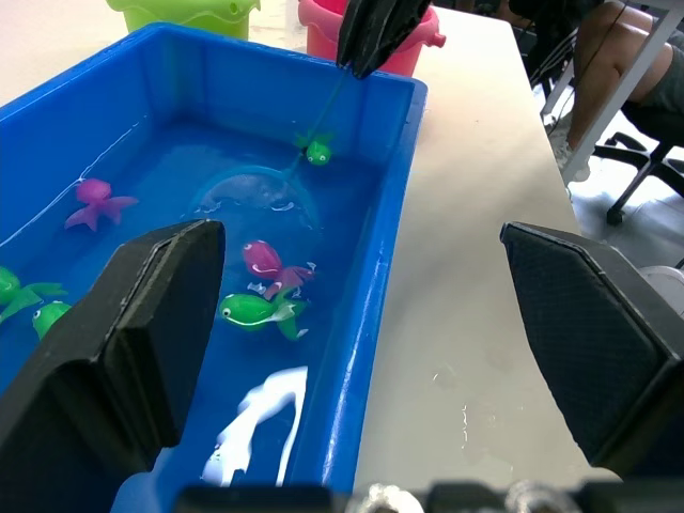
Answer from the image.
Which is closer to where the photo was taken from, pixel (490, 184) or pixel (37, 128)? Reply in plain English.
Measured from the camera, the closer of pixel (490, 184) and pixel (37, 128) is pixel (37, 128).
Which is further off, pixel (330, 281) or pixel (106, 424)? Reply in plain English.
Of pixel (330, 281) and pixel (106, 424), the one sitting further away is pixel (330, 281).
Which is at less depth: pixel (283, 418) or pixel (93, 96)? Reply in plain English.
Of pixel (283, 418) and pixel (93, 96), the shallower in depth is pixel (283, 418).
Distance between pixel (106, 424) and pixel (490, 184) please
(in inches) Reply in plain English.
In the real scene, pixel (106, 424) and pixel (490, 184) are separated by 13.7 inches, point to point.
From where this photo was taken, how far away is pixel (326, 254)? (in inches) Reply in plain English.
The picture puts pixel (326, 254) at a depth of 9.4 inches.
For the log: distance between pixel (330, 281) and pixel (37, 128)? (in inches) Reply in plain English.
The 3D distance between pixel (330, 281) and pixel (37, 128) comes to 6.6 inches.
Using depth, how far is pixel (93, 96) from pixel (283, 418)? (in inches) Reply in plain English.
distance from pixel (93, 96) to pixel (283, 418) is roughly 8.1 inches
